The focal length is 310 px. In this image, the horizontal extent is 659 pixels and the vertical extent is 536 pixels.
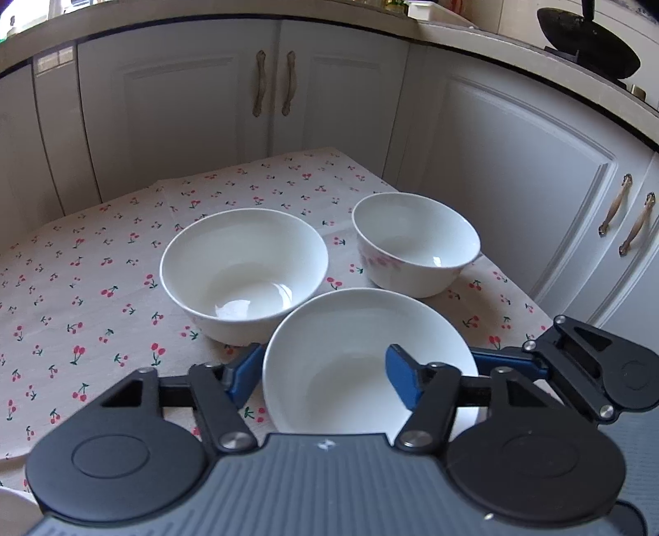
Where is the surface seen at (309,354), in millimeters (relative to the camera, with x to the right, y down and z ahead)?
(-9, 42, 164)

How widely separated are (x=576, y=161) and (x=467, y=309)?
480mm

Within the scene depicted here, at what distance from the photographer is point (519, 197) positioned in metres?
0.568

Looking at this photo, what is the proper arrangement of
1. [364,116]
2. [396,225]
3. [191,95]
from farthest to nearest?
[364,116] → [191,95] → [396,225]

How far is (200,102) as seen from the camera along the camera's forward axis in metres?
0.478

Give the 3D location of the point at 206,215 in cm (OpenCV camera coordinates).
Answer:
(-13.2, -6.7, 31.3)

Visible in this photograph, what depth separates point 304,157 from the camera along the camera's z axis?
0.438 meters

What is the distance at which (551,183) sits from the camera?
1.610ft

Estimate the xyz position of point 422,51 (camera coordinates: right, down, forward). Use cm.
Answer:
(24.6, -57.6, 60.3)

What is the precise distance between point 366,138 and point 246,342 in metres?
0.733

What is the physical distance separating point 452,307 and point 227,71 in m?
0.553

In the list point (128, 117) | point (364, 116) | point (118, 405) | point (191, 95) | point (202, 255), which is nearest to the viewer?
point (118, 405)

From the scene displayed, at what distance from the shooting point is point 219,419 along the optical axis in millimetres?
68

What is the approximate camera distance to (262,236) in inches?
9.35

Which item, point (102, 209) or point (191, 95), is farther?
point (191, 95)

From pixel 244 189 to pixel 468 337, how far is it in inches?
11.73

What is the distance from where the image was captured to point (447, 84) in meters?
0.599

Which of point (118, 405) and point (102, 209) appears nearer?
point (118, 405)

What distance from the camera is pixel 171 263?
191 mm

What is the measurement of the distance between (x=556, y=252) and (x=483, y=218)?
206mm

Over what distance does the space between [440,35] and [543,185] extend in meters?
0.407

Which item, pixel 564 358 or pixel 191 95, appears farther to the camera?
pixel 191 95

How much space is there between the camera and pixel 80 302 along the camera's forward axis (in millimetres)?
209
